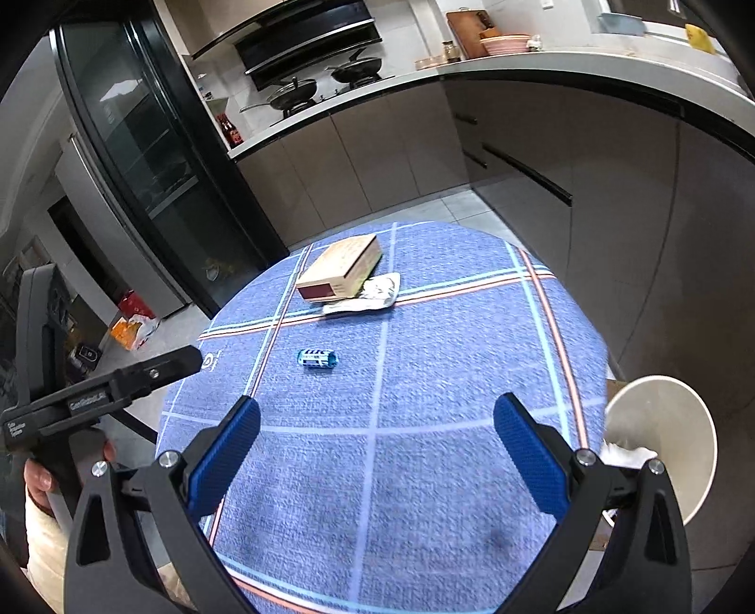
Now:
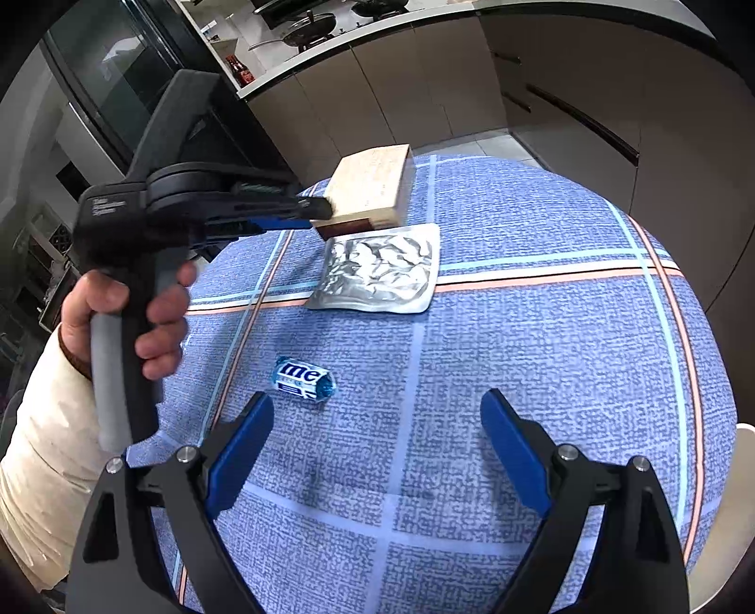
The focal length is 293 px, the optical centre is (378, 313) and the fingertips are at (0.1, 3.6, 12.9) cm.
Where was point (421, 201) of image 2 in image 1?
[385, 255]
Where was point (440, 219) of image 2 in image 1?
[397, 265]
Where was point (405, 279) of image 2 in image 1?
[378, 297]
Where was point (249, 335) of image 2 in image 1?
[275, 342]
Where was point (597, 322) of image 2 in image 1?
[486, 309]
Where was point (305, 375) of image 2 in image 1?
[320, 352]
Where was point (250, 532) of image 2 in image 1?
[281, 459]
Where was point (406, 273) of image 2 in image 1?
[378, 294]
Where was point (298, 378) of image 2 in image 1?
[316, 354]
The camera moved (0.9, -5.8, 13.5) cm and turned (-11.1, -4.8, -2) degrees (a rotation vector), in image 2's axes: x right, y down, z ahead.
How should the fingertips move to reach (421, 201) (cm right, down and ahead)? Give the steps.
Same point in image 1: (385, 255)
Lens distortion: small
With the camera's turn undone = (385, 255) rotated by (11.1, 4.8, 2) degrees = (414, 193)
Shift in y = 193 − 201 = -8 px, too small to triangulate
Estimated depth ≈ 24.8 cm
Right of the camera ≈ 3.8 cm
Down from the camera ≈ -10.1 cm
From the fingertips = (right, down, depth) − fingertips = (3.8, -10.1, 24.8) − (0.1, 3.6, 12.9) = (3.7, -13.7, 11.9) cm
If I closed now, would that point be between the fingertips? no
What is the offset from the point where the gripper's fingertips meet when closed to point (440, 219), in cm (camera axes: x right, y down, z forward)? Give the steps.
Same point in image 1: (397, 265)
Lens distortion: too large to triangulate
Estimated depth ≈ 22.9 cm
Right of the camera ≈ 5.1 cm
Down from the camera ≈ -7.8 cm
From the fingertips = (right, down, depth) − fingertips = (5.1, -7.8, 22.9) − (0.1, 3.6, 12.9) = (5.0, -11.4, 10.0) cm
If I closed now, would that point be between the fingertips? no
